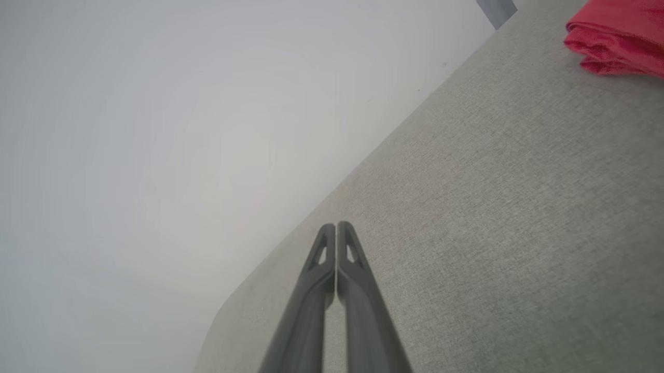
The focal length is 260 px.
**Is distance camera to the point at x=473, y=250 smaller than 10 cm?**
No.

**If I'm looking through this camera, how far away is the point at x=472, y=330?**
Approx. 15.8 cm.

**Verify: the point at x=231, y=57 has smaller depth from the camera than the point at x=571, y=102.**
No.

